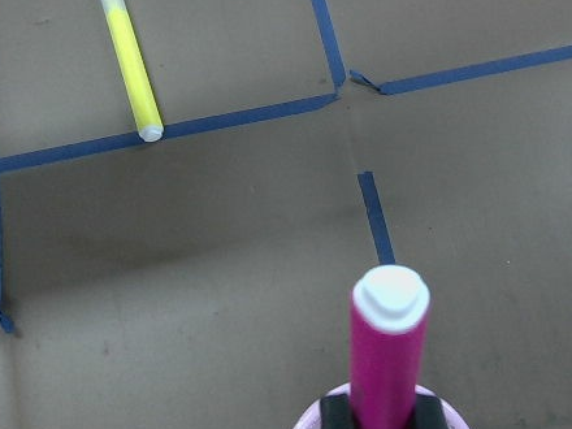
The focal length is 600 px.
Find the depth of the point at (421, 193). -> Approximately 39.0 cm.
Along the viewing direction, how far away is the point at (338, 299)? -> The point at (338, 299) sits about 37.4 cm away.
Camera-to-point at (220, 112) range? -> It's roughly 41.4 cm from the lens.
what's the real distance the point at (220, 112) to the point at (403, 346) -> It's about 31.5 cm.
What's the distance to the point at (403, 346) from the camera position? -> Somewhere near 12.1 cm.
What's farther from the viewpoint: the point at (280, 351) or the point at (462, 13)? -> The point at (462, 13) is more distant.
So is the point at (51, 330) further from the camera than 90 cm, would you say? -> no
